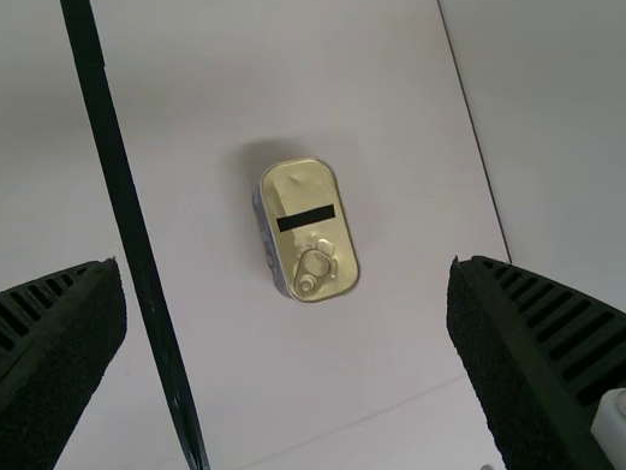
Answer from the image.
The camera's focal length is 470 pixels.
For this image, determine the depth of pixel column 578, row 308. About 87 millimeters.
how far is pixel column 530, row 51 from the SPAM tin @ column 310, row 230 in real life About 224 millimeters.
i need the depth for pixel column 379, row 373 About 384 millimeters.
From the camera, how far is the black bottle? Not in frame.
